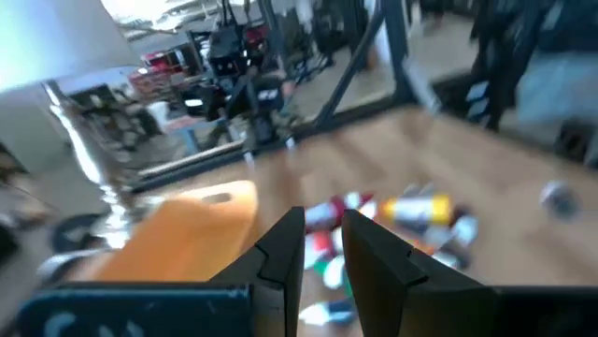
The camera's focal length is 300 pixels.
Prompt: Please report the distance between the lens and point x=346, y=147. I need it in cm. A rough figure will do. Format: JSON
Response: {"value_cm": 69}

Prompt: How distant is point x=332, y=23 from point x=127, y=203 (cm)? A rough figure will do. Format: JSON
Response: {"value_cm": 333}

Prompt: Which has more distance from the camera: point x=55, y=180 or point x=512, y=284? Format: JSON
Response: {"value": "point x=55, y=180"}

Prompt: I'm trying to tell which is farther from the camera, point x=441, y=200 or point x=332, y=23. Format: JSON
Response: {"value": "point x=332, y=23"}

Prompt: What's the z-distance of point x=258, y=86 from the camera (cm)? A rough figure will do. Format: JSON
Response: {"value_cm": 54}

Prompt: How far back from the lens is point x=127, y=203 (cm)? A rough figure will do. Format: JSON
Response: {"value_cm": 54}

